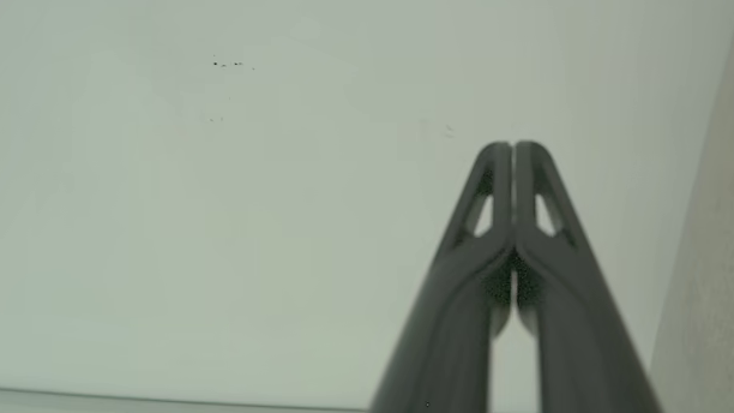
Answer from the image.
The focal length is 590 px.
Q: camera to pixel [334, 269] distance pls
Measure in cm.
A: 93.3 centimetres
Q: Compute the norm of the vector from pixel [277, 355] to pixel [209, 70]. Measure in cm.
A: 54.7 centimetres
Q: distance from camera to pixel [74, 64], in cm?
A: 75.9 centimetres
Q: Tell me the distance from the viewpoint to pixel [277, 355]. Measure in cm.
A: 109.0 centimetres
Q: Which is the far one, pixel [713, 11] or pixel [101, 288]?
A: Pixel [101, 288]
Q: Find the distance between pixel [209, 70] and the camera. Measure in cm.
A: 72.6 centimetres
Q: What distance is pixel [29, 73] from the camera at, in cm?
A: 78.4 centimetres
